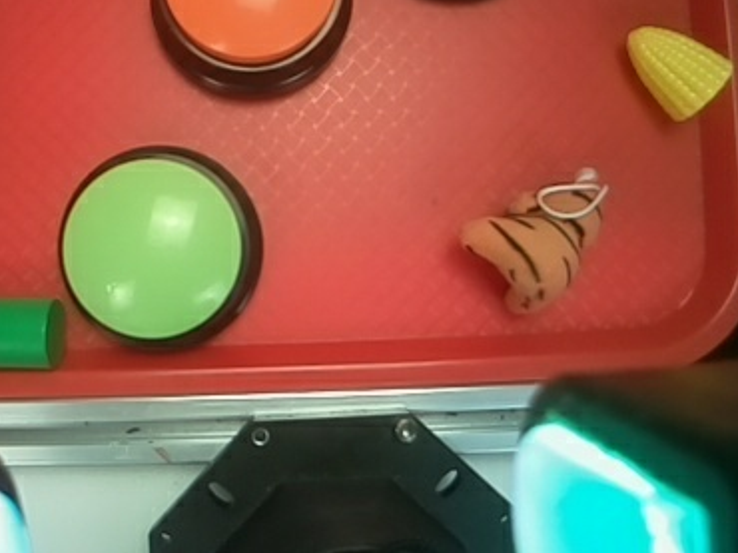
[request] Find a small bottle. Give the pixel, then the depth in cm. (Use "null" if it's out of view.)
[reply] null
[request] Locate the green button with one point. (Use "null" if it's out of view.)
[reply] (x=158, y=244)
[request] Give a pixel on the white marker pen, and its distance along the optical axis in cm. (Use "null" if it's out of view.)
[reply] null
